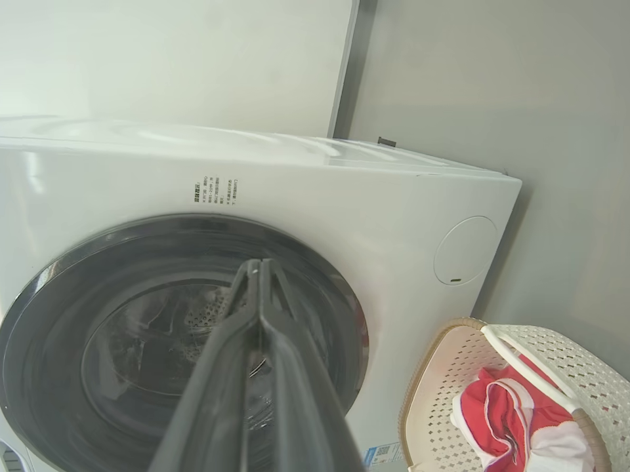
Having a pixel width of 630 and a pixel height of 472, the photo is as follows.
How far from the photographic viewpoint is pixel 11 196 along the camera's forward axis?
0.30 m

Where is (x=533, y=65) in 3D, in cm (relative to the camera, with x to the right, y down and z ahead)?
(32.8, -25.6, 52.9)

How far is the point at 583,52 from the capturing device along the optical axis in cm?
46.3

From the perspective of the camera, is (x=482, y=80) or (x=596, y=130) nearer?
(x=596, y=130)

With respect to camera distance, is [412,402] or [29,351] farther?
[412,402]

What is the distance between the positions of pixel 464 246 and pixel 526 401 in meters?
0.22

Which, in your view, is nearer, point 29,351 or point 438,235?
point 29,351

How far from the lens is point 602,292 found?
0.42 metres

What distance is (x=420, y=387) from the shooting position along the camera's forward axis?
0.50m

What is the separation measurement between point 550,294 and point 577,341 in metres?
0.07

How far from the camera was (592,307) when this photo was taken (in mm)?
429

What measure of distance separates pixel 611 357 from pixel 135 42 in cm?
106.5

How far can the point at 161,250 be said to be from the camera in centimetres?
35.5

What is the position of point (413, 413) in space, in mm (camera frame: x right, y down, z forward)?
(160, 288, 517)

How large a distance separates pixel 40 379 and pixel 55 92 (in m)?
0.72

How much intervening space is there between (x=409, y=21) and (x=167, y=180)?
2.562ft

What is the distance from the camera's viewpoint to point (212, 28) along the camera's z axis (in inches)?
31.81

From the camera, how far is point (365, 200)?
0.43 m

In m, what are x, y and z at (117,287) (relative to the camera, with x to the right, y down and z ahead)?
(-0.239, 0.062, 0.359)

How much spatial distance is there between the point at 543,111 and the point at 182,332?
24.83 inches

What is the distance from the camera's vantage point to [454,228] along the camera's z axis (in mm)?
490
